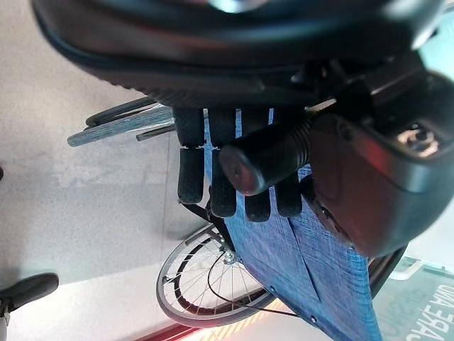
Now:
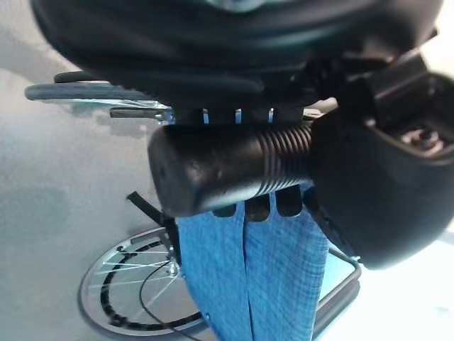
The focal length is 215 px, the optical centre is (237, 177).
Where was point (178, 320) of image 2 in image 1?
[247, 297]
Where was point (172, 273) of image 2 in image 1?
[229, 262]
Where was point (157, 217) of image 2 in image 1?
[203, 214]
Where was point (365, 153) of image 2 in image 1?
on the gripper
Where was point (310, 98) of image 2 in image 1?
on the gripper
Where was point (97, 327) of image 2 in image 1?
[179, 315]
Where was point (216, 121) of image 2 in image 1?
on the gripper
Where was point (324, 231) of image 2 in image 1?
on the gripper
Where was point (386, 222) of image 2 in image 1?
on the gripper
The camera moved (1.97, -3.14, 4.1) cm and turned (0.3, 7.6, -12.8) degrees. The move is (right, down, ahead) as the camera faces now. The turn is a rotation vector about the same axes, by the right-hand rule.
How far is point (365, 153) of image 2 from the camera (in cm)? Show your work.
Same point in image 1: it moves with the camera, so can't triangulate
Depth by eye ≈ 6.2 cm
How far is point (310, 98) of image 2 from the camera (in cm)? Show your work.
Same point in image 1: it moves with the camera, so can't triangulate
Depth by eye ≈ 7.3 cm
